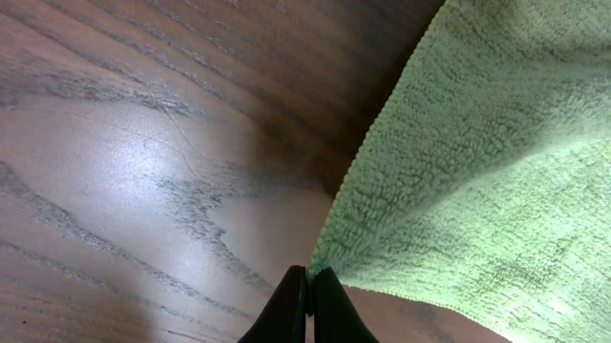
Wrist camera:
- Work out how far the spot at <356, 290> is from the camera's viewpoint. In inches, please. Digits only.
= 5.8
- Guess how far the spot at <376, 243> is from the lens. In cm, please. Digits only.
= 12.6
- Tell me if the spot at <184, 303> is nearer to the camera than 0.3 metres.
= Yes.
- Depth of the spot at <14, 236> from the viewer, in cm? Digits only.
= 11.8
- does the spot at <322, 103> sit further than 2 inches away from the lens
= Yes.
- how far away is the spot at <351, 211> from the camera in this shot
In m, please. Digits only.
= 0.116
